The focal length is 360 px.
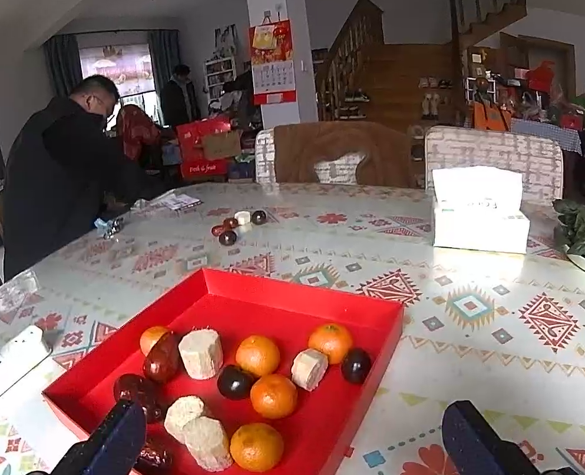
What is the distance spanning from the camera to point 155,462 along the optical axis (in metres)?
0.188

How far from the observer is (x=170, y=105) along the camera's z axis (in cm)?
522.2

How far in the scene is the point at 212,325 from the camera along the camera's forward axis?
0.359 m

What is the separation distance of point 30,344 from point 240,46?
6.658 m

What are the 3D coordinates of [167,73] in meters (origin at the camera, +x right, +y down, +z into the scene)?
(-2.379, -3.281, 6.269)

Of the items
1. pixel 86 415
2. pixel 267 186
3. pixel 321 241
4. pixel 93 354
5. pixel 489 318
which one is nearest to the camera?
pixel 86 415

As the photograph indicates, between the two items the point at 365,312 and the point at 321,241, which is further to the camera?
the point at 321,241

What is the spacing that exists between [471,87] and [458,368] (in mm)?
2910

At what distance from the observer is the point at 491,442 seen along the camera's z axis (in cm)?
7.1

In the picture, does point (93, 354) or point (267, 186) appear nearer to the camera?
point (93, 354)

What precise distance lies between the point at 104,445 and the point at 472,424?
98 millimetres

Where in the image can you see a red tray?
(344, 449)

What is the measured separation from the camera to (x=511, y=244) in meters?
0.436

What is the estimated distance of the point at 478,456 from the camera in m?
0.072

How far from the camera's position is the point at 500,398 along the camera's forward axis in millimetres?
226

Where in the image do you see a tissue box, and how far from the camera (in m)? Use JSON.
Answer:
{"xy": [481, 219], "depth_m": 0.441}

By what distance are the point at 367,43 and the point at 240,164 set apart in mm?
2653

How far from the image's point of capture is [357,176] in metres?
0.996

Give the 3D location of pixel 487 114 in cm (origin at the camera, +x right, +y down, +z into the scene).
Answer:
(139.4, -95.2, 226.9)
